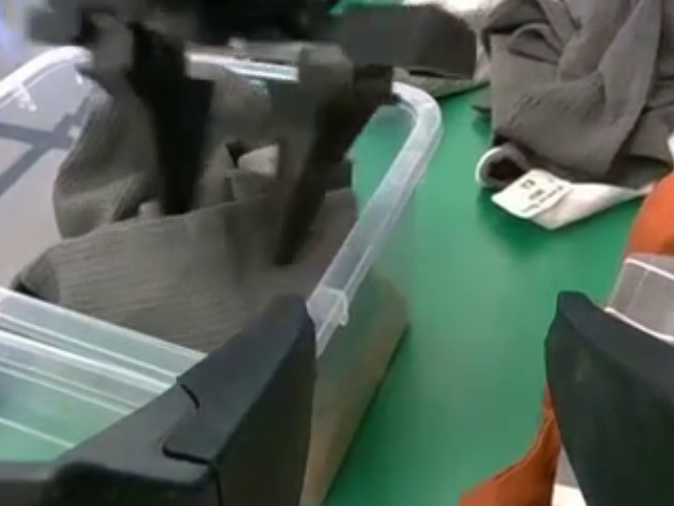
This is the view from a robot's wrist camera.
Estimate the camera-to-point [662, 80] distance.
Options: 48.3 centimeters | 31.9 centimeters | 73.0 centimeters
48.3 centimeters
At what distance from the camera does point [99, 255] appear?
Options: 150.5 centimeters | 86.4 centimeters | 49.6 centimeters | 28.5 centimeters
28.5 centimeters
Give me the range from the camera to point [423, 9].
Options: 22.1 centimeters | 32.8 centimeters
22.1 centimeters
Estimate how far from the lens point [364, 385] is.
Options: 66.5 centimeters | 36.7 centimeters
36.7 centimeters
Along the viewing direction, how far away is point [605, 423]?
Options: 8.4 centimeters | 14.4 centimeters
8.4 centimeters
